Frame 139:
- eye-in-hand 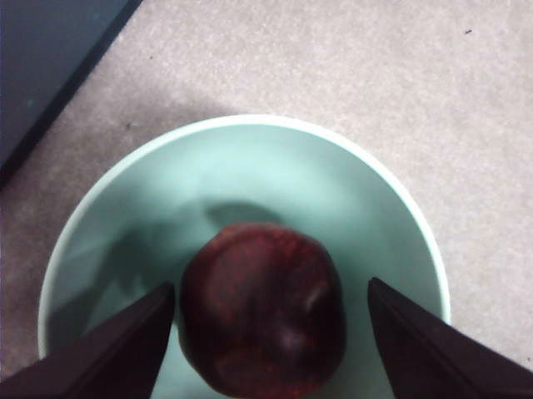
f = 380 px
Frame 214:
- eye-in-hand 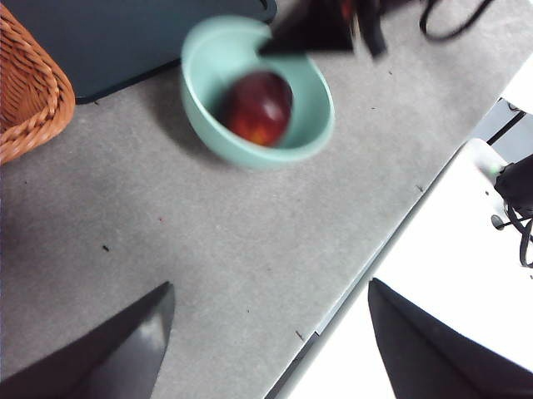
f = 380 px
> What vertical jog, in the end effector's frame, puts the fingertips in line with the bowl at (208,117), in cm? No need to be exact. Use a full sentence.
For the arm to point straight at the bowl at (208,117), its up/down shift in the gripper's own frame is 3cm up.
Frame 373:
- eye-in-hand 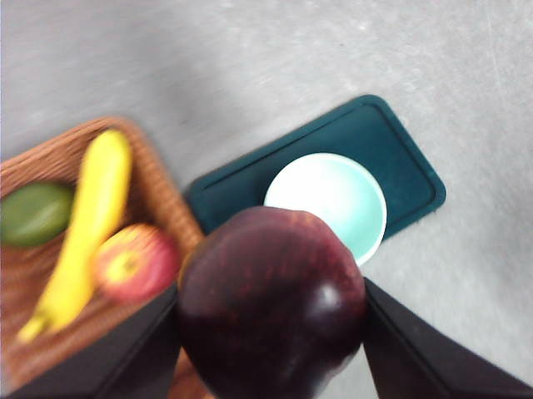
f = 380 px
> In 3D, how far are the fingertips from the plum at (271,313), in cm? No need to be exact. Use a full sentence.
Measured from the fingertips, the plum at (271,313) is 3cm away.
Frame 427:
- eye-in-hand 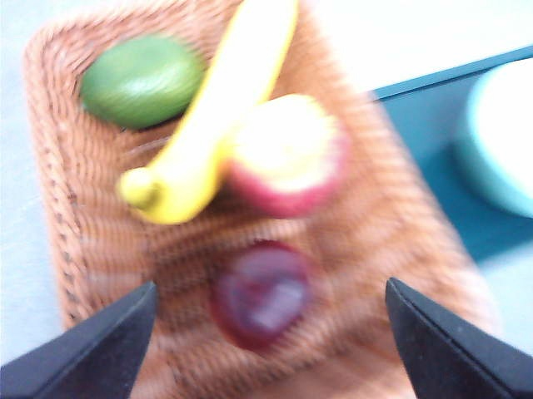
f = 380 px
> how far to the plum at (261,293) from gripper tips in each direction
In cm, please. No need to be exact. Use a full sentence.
Measured from the fingertips in the gripper frame, the plum at (261,293) lies 1cm left, 4cm down and 5cm forward.
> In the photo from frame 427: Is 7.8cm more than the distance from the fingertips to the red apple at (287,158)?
no
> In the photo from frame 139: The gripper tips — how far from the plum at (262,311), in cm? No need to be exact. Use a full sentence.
Distance from the claw tips to the plum at (262,311) is estimated at 2cm.
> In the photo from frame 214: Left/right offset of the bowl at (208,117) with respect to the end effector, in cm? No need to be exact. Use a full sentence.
The horizontal offset in the image from the tool tip to the bowl at (208,117) is 5cm left.
